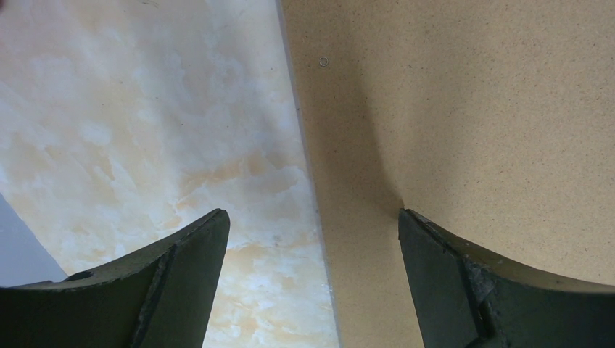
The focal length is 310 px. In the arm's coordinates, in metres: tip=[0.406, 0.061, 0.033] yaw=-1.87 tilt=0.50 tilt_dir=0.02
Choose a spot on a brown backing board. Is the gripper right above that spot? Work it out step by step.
Brown backing board: at (457, 104)
Where the gripper would land: (316, 204)
Offset right in the image ≈ 0.058 m
Offset up in the image ≈ 0.052 m
Image right, in the arm's axes = (cos(yaw), sin(yaw)) = (cos(-1.87), sin(-1.87)) = (-0.295, -0.956)
Image up, in the arm's axes = (-sin(yaw), cos(yaw)) = (0.956, -0.295)
Move = offset right × image right + offset up × image up = 0.058 × (-0.295, -0.956) + 0.052 × (0.956, -0.295) = (0.033, -0.071) m
New position = tip + move = (0.406, 0.061) + (0.033, -0.071) = (0.439, -0.010) m
Length of the move = √(0.033² + (-0.071)²) = 0.078 m
Lined up (within 0.02 m)? 0.078 ≥ 0.02, so no
